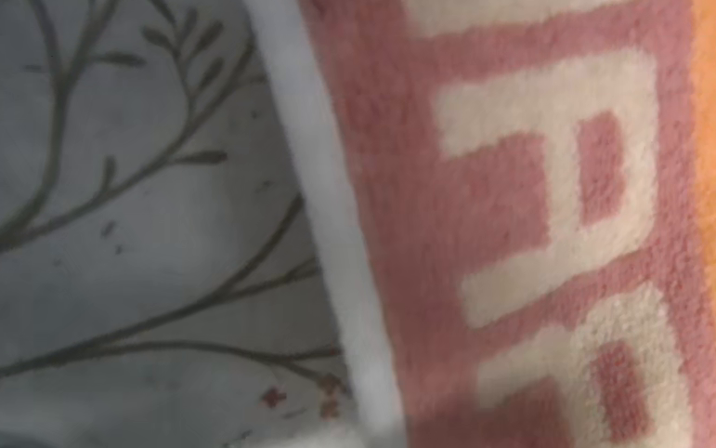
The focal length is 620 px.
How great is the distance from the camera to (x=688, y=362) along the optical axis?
110 mm

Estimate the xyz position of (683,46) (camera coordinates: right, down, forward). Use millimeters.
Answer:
(56, -30, 100)

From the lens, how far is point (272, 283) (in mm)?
119

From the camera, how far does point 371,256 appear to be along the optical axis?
94 mm

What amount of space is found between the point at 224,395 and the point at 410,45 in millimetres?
68

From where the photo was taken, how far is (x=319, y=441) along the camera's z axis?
0.13 m

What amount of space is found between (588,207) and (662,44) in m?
0.03

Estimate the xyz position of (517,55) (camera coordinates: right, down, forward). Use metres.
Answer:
(0.024, -0.024, 0.093)

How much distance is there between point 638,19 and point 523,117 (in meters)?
0.03

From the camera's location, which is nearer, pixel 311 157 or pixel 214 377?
pixel 311 157

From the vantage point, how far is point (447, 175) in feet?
0.31

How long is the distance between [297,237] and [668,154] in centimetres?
6.8

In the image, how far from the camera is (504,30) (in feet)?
0.30

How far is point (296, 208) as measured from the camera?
11.8cm

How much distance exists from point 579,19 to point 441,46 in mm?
24

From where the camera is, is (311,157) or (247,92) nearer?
(311,157)

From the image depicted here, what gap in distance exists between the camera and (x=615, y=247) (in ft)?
0.35

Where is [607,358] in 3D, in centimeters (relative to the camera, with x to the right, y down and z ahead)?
(4.5, 2.3, 10.7)

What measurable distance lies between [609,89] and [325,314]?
6.4cm

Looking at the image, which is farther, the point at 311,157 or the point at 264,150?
the point at 264,150

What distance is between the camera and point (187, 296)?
0.384 ft
